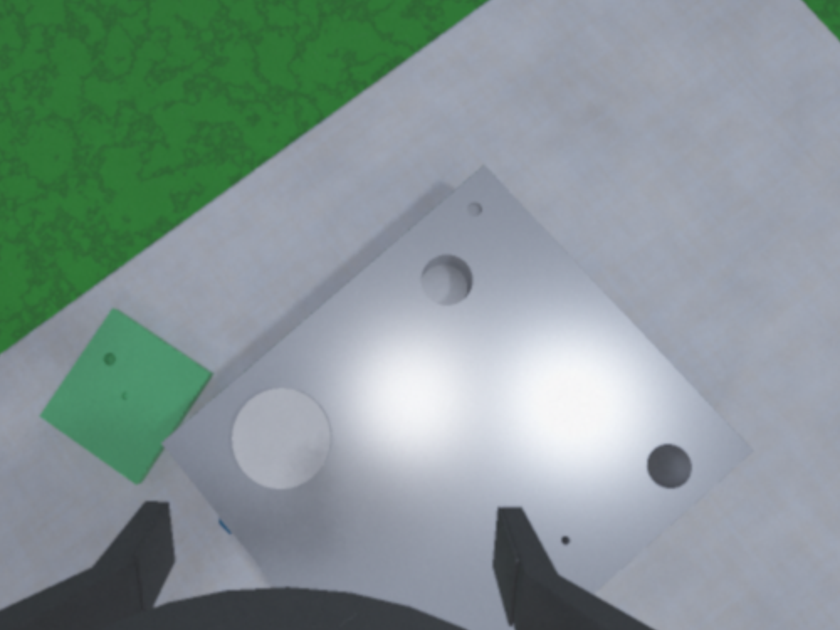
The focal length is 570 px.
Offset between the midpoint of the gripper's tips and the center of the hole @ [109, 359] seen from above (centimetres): 17
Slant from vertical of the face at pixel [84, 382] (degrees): 90
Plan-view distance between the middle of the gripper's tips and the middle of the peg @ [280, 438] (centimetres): 4
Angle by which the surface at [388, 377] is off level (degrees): 0
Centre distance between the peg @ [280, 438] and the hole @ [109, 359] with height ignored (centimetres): 12
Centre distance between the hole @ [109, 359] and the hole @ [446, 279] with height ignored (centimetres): 20
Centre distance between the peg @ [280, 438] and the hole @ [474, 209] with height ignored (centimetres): 15
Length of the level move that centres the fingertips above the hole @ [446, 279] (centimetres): 10
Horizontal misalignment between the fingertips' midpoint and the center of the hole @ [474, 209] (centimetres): 14
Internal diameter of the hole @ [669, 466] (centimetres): 2
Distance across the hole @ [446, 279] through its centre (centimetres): 3
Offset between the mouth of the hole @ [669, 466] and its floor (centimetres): 4
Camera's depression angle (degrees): 83
